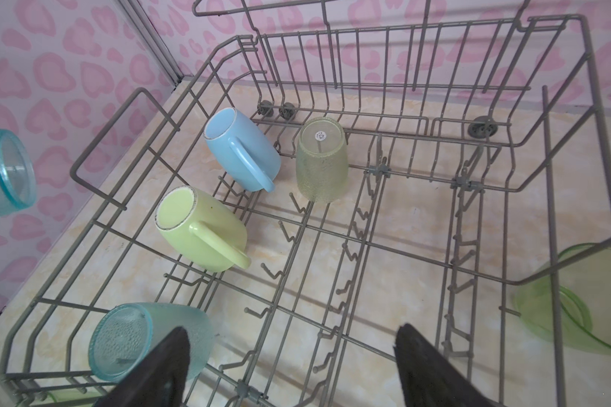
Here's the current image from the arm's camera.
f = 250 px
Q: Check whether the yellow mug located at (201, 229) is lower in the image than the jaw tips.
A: No.
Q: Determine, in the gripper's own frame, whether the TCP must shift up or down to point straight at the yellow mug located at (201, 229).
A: Move down.
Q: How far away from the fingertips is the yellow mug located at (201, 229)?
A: Around 20.8cm to the yellow mug located at (201, 229).
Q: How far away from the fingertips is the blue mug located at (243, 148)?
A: Around 26.8cm to the blue mug located at (243, 148).
